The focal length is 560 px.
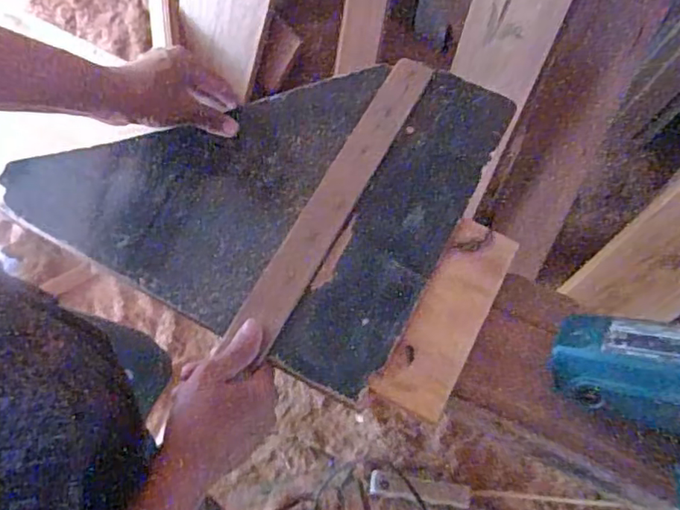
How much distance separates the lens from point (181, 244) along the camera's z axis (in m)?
0.541

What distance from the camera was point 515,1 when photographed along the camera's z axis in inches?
31.10

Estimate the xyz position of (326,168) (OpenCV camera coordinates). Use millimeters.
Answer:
(-13, -87, 567)

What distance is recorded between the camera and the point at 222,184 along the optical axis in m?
0.562

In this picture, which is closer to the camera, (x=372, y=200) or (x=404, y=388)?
(x=404, y=388)

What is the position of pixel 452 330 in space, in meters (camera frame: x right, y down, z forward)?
(0.101, 0.068, 0.505)

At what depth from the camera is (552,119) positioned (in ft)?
3.391

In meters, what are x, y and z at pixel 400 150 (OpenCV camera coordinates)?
(0.062, -0.106, 0.570)

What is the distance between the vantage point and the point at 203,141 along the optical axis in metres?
0.577

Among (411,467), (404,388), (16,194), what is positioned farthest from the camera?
(411,467)

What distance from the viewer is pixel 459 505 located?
43.65 inches

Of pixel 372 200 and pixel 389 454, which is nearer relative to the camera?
pixel 372 200

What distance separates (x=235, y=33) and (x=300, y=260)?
0.869m

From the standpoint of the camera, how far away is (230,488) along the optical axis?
3.859 feet

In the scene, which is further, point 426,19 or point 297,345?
point 426,19

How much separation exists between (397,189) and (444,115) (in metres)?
0.096

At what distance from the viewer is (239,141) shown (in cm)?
57.8

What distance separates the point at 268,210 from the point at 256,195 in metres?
0.020

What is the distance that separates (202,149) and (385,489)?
0.847m

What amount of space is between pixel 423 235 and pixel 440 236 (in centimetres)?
1.6

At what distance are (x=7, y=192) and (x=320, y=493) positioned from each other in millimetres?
874

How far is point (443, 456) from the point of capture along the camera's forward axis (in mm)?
1165

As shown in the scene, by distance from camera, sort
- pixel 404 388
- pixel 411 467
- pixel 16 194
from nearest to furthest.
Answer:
pixel 404 388 < pixel 16 194 < pixel 411 467
